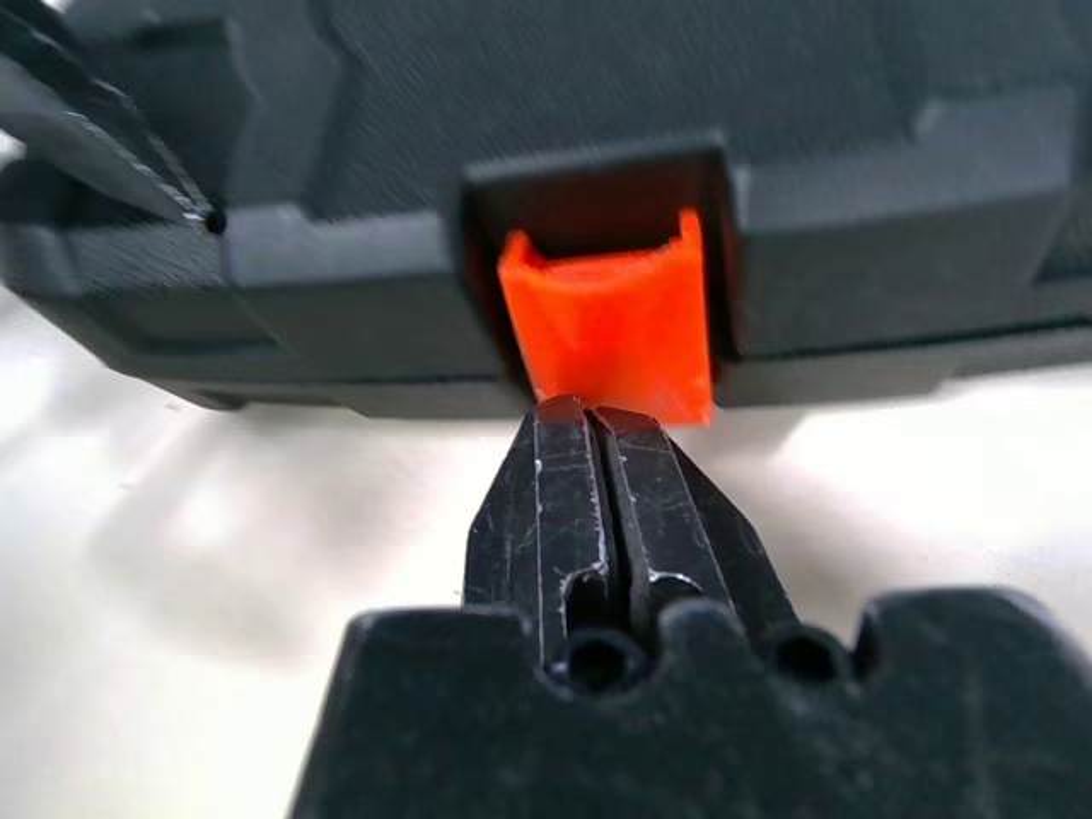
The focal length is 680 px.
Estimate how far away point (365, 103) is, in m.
0.096
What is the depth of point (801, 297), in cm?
8.2
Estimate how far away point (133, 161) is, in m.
0.090
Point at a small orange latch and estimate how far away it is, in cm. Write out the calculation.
Position in the image: (611, 321)
Opposite edges: (514, 329), (707, 315)
Size in the image = √((707 − 514)² + (329 − 315)²) = 194 px
True size ≈ 2.6 cm
Distance from the camera = focal length × true size ÷ size in the image = 680 × 2.6 ÷ 194 = 9.1 cm
